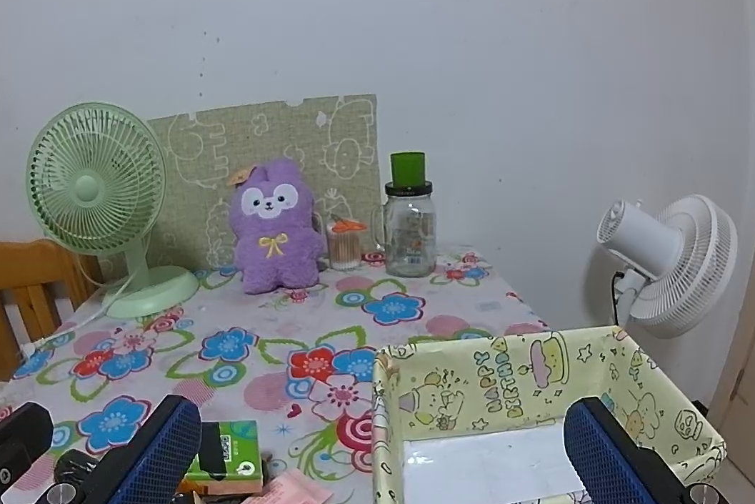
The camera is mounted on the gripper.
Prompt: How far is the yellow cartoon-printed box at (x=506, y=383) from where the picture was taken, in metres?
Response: Depth: 0.315 metres.

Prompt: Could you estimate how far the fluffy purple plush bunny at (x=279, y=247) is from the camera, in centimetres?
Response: It's about 64.0 centimetres away.

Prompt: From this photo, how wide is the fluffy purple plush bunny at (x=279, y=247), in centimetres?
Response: I'd say 12.2 centimetres.

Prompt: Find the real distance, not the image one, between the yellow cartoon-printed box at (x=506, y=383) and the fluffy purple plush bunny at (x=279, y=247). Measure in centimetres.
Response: I'd say 42.4 centimetres.

